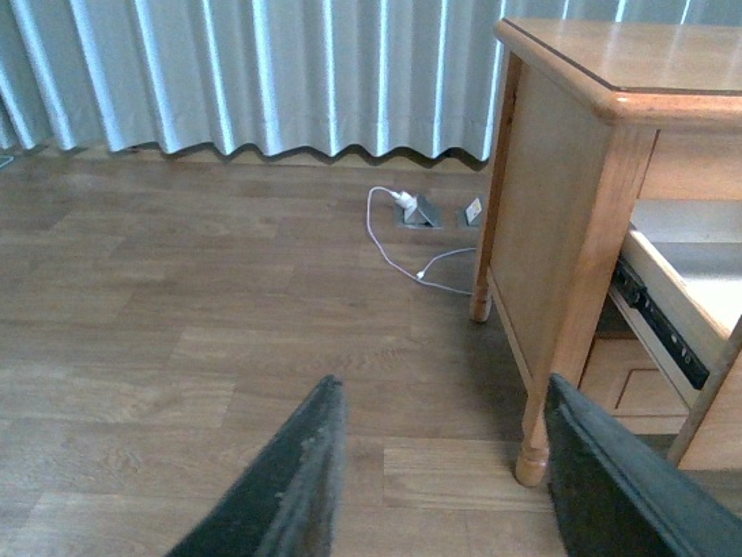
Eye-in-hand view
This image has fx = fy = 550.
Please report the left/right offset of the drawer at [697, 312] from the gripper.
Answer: right 22.0 cm
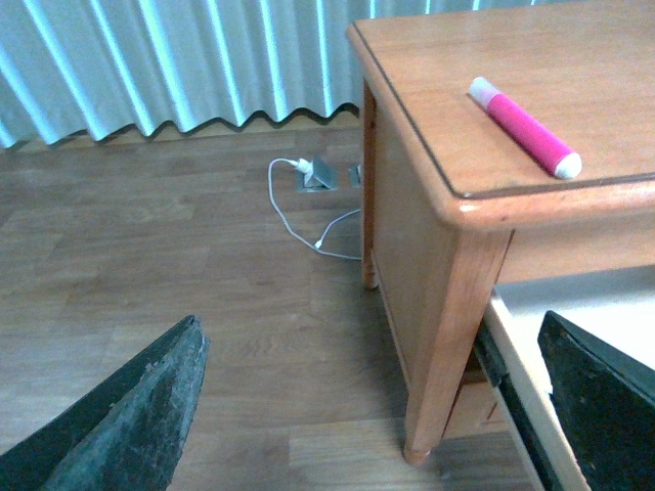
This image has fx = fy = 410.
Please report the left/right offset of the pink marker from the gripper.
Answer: right 13.0 cm
